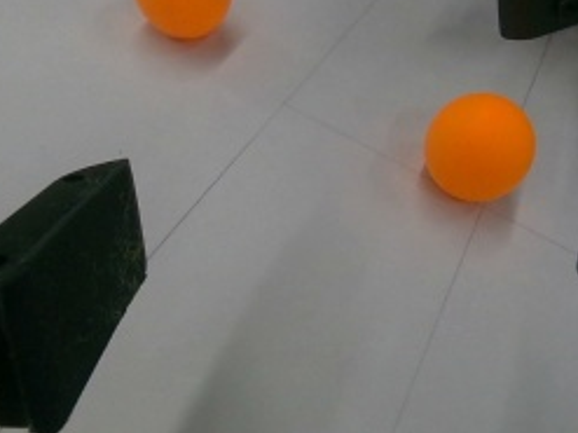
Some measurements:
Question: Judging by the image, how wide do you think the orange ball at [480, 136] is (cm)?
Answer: I'd put it at 3.8 cm.

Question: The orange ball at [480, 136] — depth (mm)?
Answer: The orange ball at [480, 136] sits about 175 mm away.

